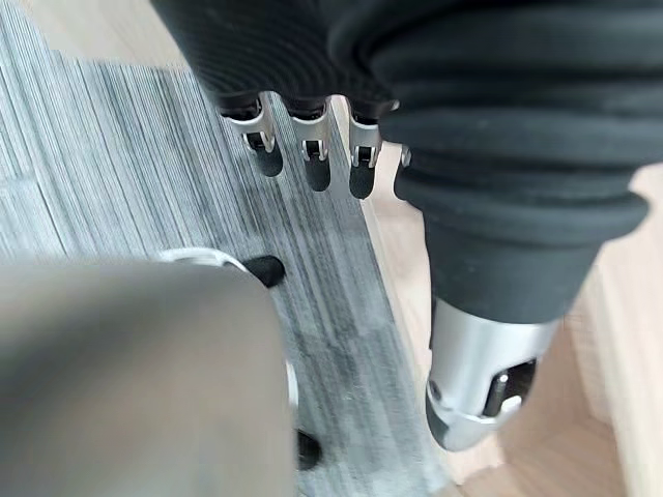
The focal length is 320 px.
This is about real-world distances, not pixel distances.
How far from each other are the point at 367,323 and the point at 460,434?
0.579 metres

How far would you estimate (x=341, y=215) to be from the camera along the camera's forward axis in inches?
25.29

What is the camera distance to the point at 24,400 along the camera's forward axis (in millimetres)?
90

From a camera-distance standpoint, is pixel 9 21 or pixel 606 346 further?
pixel 9 21

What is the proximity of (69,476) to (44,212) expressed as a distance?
0.666m

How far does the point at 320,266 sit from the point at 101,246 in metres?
0.395

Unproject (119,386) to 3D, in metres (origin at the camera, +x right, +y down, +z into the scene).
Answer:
(-0.073, 0.040, 0.109)

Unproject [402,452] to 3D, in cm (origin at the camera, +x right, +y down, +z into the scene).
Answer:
(13.1, 38.4, 67.5)

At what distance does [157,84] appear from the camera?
0.583 m

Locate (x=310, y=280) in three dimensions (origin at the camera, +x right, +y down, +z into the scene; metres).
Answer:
(-0.057, 0.025, 0.638)

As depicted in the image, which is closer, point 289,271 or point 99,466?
point 99,466

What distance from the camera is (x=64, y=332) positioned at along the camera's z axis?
0.340 feet

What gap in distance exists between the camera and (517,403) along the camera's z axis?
0.074m

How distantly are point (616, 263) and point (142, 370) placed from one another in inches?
11.54

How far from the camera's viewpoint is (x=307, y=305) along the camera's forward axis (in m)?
0.638

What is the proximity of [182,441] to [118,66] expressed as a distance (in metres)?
0.696

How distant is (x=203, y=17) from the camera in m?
0.062

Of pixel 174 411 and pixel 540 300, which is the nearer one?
pixel 540 300

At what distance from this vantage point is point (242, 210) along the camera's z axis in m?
0.615

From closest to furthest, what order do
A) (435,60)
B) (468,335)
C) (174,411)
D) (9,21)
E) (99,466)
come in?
(435,60)
(468,335)
(99,466)
(174,411)
(9,21)

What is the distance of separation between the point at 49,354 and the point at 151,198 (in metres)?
0.576

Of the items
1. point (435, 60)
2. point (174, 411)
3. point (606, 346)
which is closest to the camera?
point (435, 60)

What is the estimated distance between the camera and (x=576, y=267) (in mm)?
58
